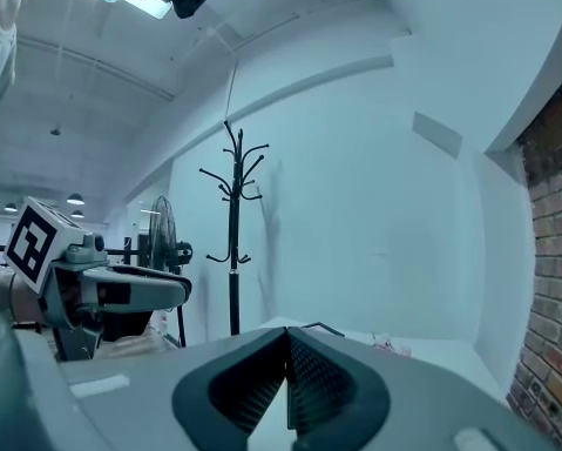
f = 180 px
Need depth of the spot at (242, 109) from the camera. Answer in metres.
About 1.191 metres.
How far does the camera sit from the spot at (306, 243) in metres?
About 0.850 metres.
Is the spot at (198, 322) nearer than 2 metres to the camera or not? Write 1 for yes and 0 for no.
1
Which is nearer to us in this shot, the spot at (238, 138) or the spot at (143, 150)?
The spot at (238, 138).
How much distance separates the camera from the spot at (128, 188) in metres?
About 2.758 metres.
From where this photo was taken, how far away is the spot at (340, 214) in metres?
About 0.778 metres.
